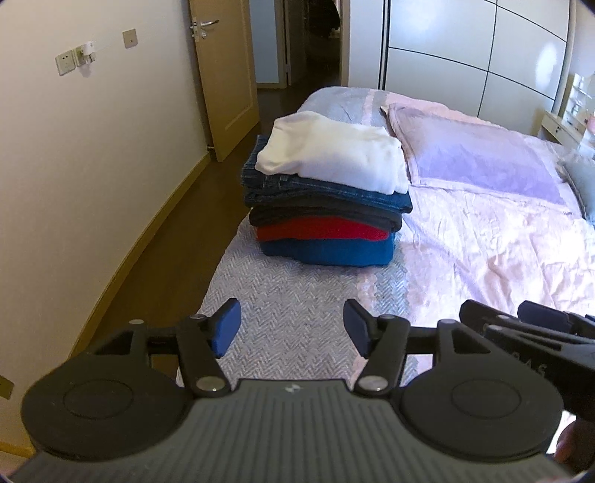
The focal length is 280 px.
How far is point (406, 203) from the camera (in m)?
0.430
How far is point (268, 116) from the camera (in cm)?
236.1
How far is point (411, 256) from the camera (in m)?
0.560
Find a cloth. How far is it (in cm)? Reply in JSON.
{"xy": [308, 227], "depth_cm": 50.2}
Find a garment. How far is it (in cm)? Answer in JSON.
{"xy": [356, 252], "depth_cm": 51.3}
